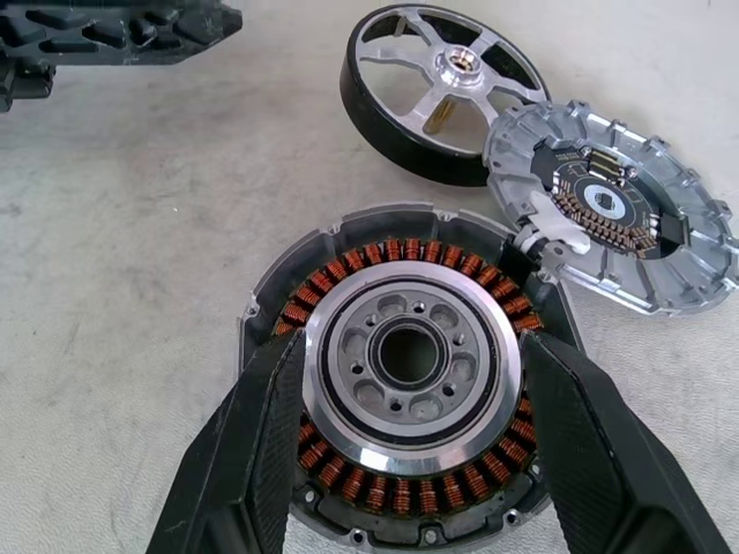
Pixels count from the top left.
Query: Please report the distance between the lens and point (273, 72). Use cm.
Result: 21.6 centimetres.
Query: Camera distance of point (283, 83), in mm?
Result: 212 millimetres.
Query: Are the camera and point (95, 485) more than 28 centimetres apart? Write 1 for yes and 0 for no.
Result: 0
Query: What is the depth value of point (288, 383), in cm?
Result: 8.5 centimetres.
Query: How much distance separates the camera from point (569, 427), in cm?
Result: 7.7 centimetres.
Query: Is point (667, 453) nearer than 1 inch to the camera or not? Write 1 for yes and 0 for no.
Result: 0
